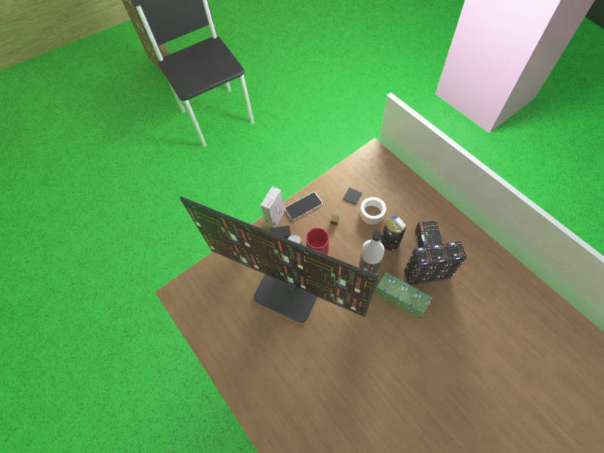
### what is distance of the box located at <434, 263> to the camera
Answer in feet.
4.3

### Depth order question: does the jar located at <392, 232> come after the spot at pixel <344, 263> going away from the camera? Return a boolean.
True

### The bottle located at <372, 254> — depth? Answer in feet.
4.4

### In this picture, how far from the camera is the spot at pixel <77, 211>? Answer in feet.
8.6

